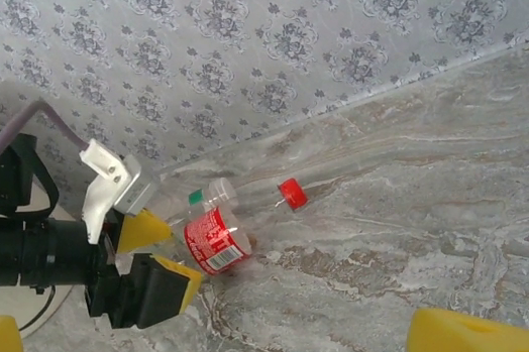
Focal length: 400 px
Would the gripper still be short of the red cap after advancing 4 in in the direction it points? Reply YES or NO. YES
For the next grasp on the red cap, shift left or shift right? right
